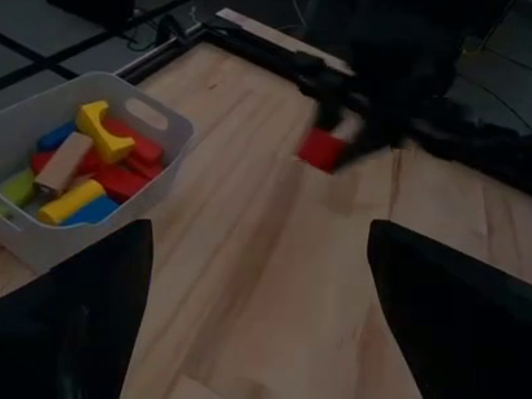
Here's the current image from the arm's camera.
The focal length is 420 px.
which way to nudge the arm for the blue block located at x=48, y=143, left or right
Left, I think.
Along the gripper's pointing direction, how far is the fingertip plane from the blue block located at x=48, y=143?
Close to 0.314 m.
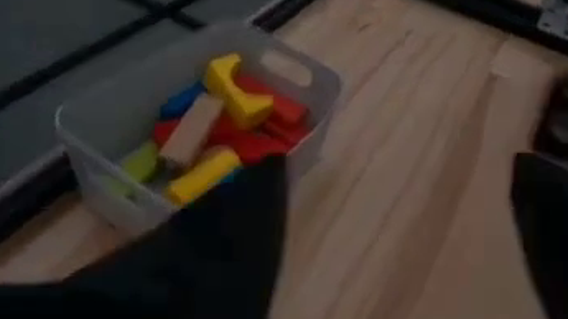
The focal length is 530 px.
which way to nudge the arm for the blue block located at x=178, y=102, left or right
Left, I think.
Along the gripper's pointing direction, how far is the fingertip plane from the blue block located at x=178, y=102?
Close to 0.335 m.
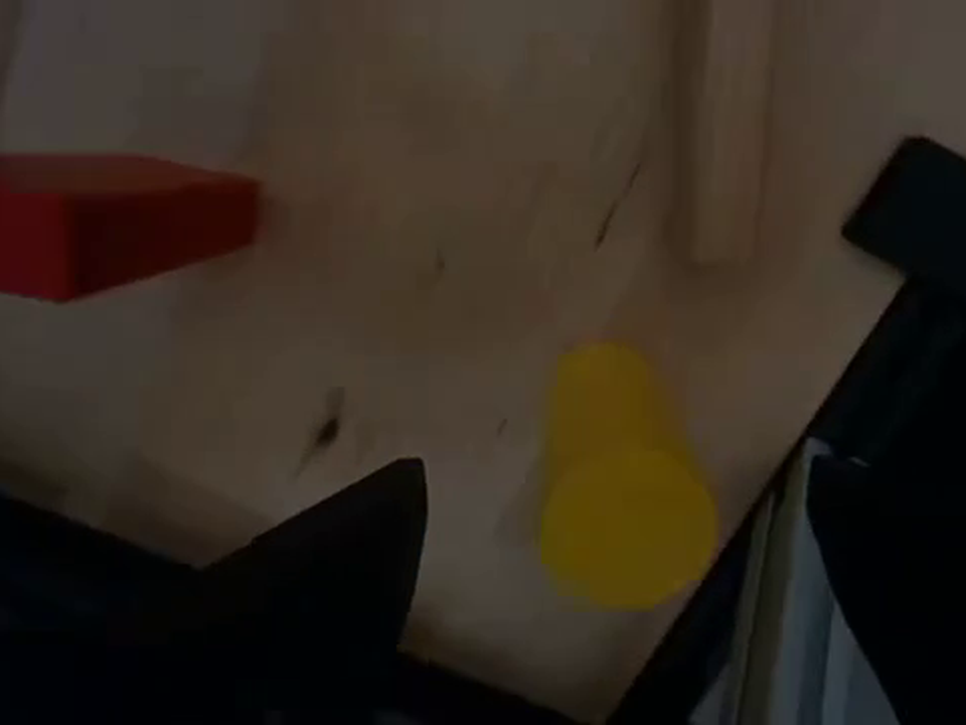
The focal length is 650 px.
which way to nudge the arm for the small red block, left or right
Left, I think.
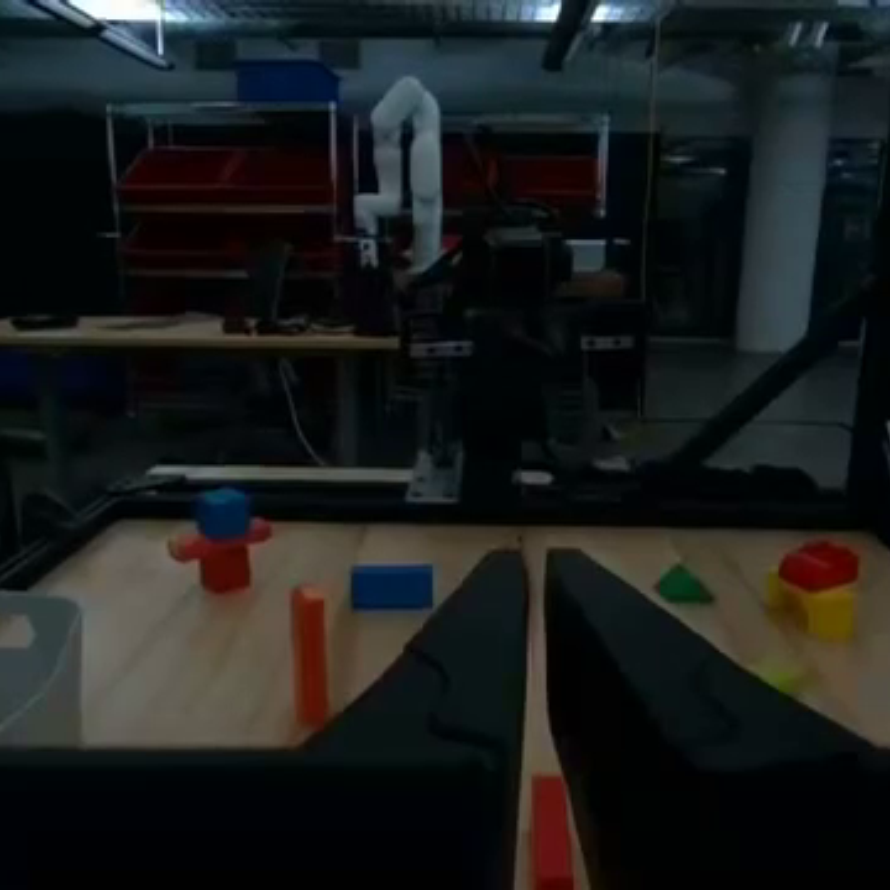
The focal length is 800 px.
which way to nudge the arm for the small red block located at x=547, y=799, left or right
Right, I think.
